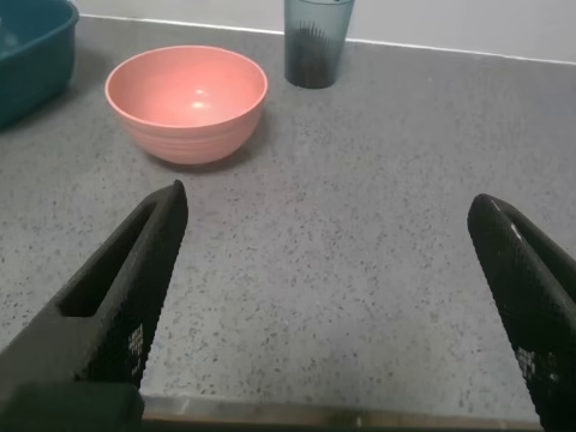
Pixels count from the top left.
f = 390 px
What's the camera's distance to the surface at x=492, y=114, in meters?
I'd estimate 0.502 m.

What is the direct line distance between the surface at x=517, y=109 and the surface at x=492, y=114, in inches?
Straight line: 1.7 in.

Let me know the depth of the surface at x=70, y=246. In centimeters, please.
The camera is 31.8 cm from the surface at x=70, y=246.

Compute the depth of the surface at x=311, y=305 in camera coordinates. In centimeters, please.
29.4 cm.

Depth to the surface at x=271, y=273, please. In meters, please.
0.312 m, roughly.

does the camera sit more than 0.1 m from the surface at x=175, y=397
Yes

